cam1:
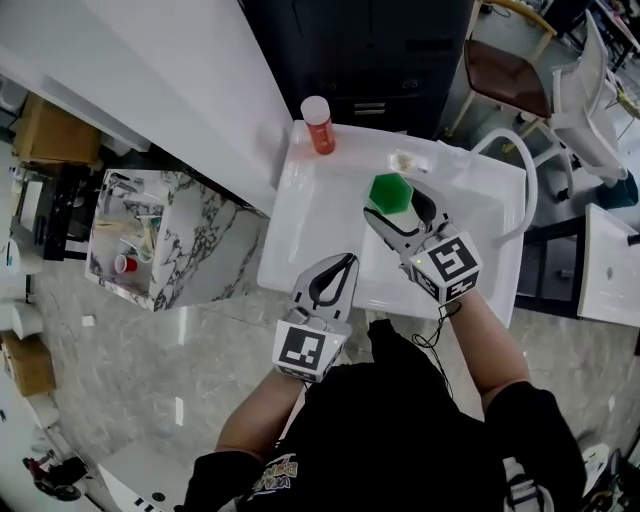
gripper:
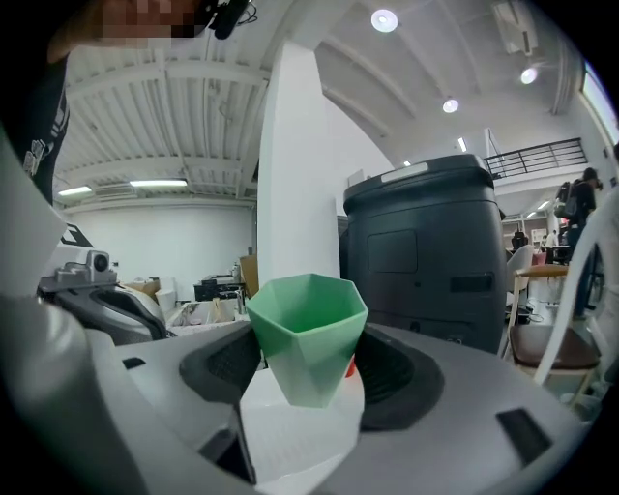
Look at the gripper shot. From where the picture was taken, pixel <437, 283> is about 308 millimetres away.
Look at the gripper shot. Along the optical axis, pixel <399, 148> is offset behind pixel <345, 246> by 3816 millimetres.
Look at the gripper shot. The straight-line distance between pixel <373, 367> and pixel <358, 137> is 2887 millimetres.
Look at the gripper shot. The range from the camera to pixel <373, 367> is 63 millimetres.
